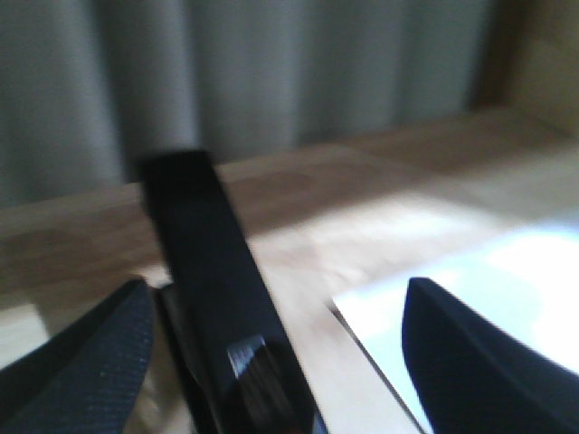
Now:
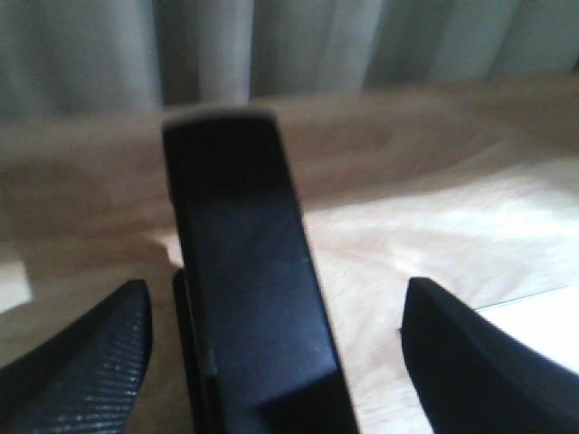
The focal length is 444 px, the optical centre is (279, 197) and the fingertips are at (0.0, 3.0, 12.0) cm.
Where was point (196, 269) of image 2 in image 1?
[172, 251]
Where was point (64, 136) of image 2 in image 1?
[52, 212]
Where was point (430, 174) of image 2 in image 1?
[342, 201]
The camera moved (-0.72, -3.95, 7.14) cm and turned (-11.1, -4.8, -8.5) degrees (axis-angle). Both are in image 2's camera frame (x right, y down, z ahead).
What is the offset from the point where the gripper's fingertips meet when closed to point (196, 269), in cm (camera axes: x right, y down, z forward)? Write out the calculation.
In image 1: (172, 251)
Lens distortion: small
Corrected for the turn = (172, 251) rotated by (11.1, 4.8, 8.5) degrees = (210, 151)
Disparity in y = 151 - 269 = -118 px
Pixels from centre = 151 - 197 = -46 px
Depth = (focal length * move down - pixels from centre * move ahead) / disparity = (444 * (-3.95) - (-46) * 7.14) / (-118) = (-1753.8 - (-328.44)) / (-118) = -1425.36 / (-118) = 12.1 cm
Right of the camera = (x - centre x) * depth / focal length = (196 - 279) * 12.1 / 444 = -2.3 cm
Down from the camera = (y - centre y) * depth / focal length = (269 - 197) * 12.1 / 444 = 2.0 cm
Offset = (right, down, depth) - fingertips = (-2.3, 2.0, 12.1) - (0.0, 3.0, 12.0) = (-2.3, -1.0, 0.1) cm
Would closing now pinch that exact spot? maybe
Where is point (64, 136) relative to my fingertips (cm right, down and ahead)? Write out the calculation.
In image 1: (52, 212)
Lens distortion: small
Corrected for the turn = (52, 212) rotated by (11.1, 4.8, 8.5) degrees = (100, 96)
Disparity in y = 96 - 136 = -40 px
Pixels from centre = 96 - 197 = -101 px
Depth = (focal length * move down - pixels from centre * move ahead) / disparity = (444 * (-3.95) - (-101) * 7.14) / (-40) = (-1753.8 - (-721.14)) / (-40) = -1032.66 / (-40) = 25.8 cm
Right of the camera = (x - centre x) * depth / focal length = (64 - 279) * 25.8 / 444 = -12.5 cm
Down from the camera = (y - centre y) * depth / focal length = (136 - 197) * 25.8 / 444 = -3.5 cm
Offset = (right, down, depth) - fingertips = (-12.5, -3.5, 25.8) - (0.0, 3.0, 12.0) = (-12.5, -6.5, 13.8) cm
Would closing now pinch that exact spot? no
